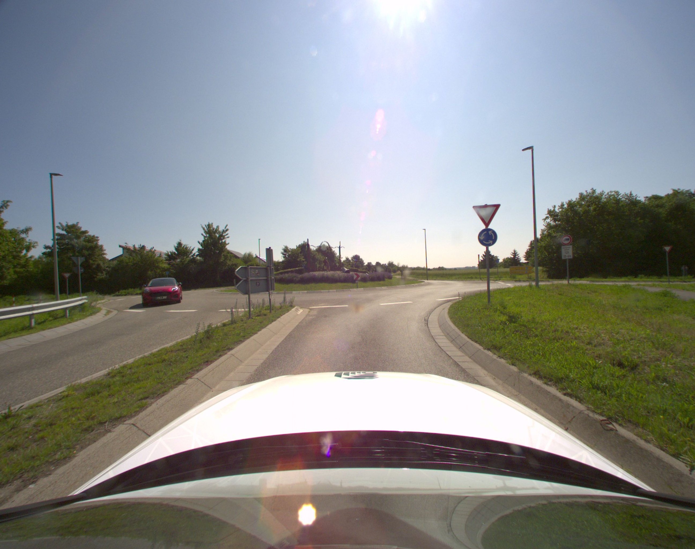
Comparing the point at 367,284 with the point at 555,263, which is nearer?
the point at 367,284

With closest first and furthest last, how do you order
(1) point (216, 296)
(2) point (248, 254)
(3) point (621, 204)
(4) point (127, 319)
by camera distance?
1. (4) point (127, 319)
2. (1) point (216, 296)
3. (3) point (621, 204)
4. (2) point (248, 254)

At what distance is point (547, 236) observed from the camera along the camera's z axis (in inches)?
1658

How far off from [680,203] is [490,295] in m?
50.5

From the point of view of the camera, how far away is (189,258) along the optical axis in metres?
43.9

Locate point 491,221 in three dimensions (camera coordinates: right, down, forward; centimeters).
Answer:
(449, -164, 840)

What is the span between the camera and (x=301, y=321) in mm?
7912

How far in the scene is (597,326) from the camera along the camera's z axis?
5.34 meters

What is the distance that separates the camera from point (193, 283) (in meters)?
43.7

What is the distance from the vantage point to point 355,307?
34.9 feet

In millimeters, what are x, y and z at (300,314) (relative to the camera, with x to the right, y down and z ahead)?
(-1831, 1471, 9244)

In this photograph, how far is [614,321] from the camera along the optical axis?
5.96 metres

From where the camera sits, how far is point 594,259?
39311 millimetres

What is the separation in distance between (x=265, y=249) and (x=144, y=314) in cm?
662

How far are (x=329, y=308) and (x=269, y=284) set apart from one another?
2687 mm

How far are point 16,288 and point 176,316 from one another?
51947 mm

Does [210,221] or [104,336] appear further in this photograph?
[210,221]

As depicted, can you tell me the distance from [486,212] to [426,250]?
34.6 metres

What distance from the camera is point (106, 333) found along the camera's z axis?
7.43 metres

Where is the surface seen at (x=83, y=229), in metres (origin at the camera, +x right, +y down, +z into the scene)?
(-41.98, -6.73, 40.60)

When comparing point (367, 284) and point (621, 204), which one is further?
point (621, 204)

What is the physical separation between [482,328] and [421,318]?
2510 millimetres

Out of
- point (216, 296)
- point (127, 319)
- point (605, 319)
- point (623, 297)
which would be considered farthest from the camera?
point (216, 296)
